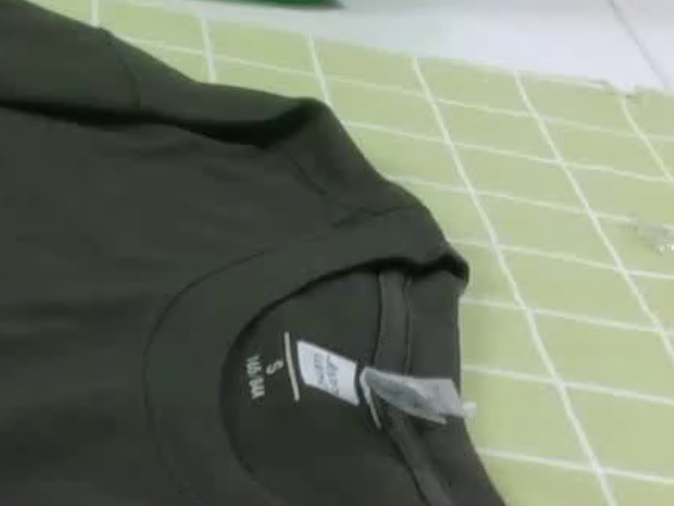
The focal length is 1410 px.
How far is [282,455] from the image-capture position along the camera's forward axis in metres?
0.39

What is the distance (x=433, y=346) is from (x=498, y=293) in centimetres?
5.8

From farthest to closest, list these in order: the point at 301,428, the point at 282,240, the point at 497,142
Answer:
the point at 497,142 → the point at 282,240 → the point at 301,428

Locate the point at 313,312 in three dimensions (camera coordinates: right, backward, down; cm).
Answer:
(-0.7, -45.4, 1.9)

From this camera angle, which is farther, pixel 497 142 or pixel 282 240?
pixel 497 142

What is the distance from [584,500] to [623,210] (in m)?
0.20

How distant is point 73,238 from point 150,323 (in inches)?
1.87

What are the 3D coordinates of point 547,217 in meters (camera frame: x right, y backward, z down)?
(0.081, -0.565, -0.013)

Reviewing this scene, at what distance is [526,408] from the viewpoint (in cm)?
44.8

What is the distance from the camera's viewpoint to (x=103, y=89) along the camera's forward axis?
538 mm

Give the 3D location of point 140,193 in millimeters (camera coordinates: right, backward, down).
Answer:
(-68, -488, -21)

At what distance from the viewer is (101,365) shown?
1.309 feet

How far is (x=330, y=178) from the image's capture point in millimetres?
528

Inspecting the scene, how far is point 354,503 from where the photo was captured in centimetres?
38.0

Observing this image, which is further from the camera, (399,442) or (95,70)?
(95,70)

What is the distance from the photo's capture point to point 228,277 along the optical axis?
1.494ft

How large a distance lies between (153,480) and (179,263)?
0.360ft

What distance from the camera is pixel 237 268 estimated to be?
46.2cm

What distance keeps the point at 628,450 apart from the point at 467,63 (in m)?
0.28

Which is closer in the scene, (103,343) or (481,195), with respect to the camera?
(103,343)

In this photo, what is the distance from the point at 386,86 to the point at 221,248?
0.18 meters

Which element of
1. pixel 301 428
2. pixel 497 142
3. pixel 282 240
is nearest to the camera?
pixel 301 428

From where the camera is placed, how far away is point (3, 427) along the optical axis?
36.3cm
